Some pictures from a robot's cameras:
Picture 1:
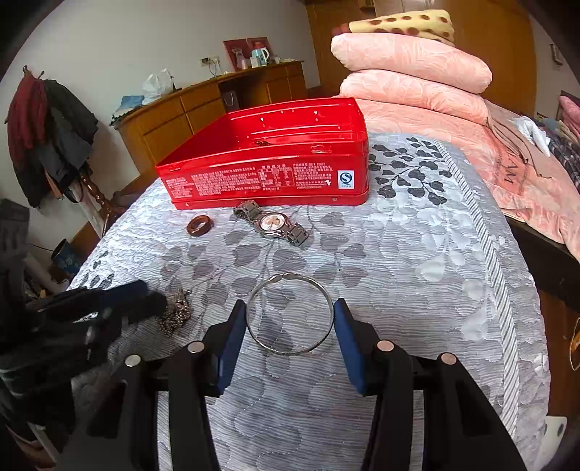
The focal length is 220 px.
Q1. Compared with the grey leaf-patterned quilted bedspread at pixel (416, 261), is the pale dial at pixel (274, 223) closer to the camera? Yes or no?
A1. no

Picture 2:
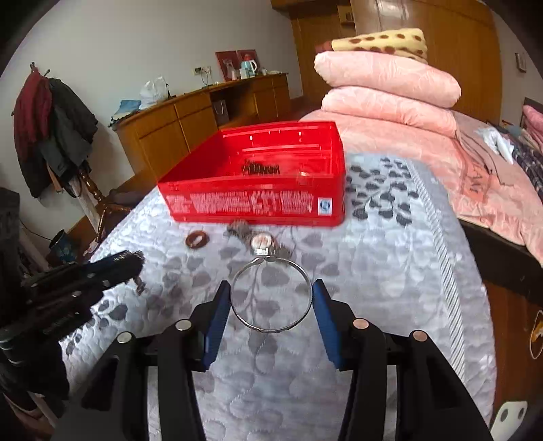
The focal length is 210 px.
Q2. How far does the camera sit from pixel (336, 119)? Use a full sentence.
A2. From the viewpoint of this photo, pixel (336, 119) is 30.2 inches away.

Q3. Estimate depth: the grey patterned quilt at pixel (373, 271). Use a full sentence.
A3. From where the picture was taken, the grey patterned quilt at pixel (373, 271) is about 7.3 inches away.

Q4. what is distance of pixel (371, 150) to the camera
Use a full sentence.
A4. The z-distance from the camera to pixel (371, 150) is 24.7 inches.

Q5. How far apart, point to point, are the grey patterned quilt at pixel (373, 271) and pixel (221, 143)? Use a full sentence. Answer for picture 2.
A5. From the grey patterned quilt at pixel (373, 271) to pixel (221, 143) it is 15.4 inches.

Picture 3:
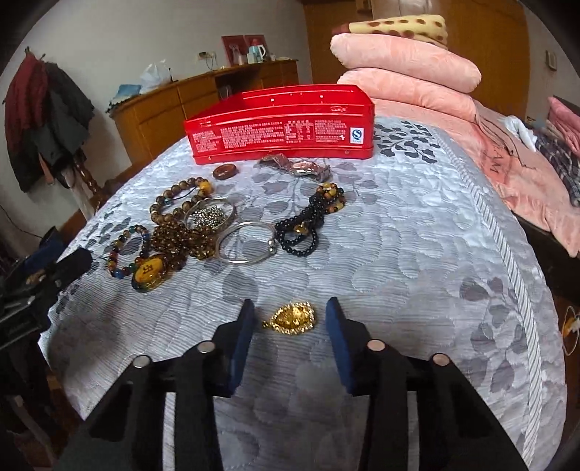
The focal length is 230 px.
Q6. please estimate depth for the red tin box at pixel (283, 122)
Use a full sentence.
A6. Looking through the camera, the red tin box at pixel (283, 122) is about 9.4 inches away.

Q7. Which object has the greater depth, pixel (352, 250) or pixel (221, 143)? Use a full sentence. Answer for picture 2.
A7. Of the two, pixel (352, 250) and pixel (221, 143), the farther is pixel (221, 143).

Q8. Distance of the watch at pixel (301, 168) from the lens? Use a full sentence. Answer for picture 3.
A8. The distance from the camera to the watch at pixel (301, 168) comes out to 9.2 inches.

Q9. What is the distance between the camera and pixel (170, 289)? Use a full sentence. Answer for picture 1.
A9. Pixel (170, 289) appears at a camera distance of 7.2 inches.

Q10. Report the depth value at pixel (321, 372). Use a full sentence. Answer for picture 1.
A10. In camera coordinates, pixel (321, 372) has a depth of 4.7 inches.

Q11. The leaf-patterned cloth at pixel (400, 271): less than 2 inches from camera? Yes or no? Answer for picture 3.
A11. no

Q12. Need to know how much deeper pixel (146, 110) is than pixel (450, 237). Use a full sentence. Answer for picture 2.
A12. The extra depth of pixel (146, 110) over pixel (450, 237) is 37.7 inches.

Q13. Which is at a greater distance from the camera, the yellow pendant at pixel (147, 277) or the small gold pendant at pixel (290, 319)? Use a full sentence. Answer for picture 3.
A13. Comparing the yellow pendant at pixel (147, 277) with the small gold pendant at pixel (290, 319), the object at greater depth is the yellow pendant.

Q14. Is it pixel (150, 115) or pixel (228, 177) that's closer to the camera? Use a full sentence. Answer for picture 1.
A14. Depth-wise, of pixel (150, 115) and pixel (228, 177), the nearer is pixel (228, 177).

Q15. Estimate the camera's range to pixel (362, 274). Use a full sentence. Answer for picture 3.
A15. From the lens, pixel (362, 274) is about 5.5 inches away.

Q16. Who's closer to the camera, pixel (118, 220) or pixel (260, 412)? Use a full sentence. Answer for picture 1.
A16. In the comparison between pixel (118, 220) and pixel (260, 412), the closer to the camera is pixel (260, 412).

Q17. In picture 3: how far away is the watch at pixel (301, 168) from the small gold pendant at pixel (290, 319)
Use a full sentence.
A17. The actual distance between the small gold pendant at pixel (290, 319) and the watch at pixel (301, 168) is close to 6.6 inches.

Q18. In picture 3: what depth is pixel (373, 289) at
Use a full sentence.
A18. Measured from the camera, pixel (373, 289) is 5.1 inches away.

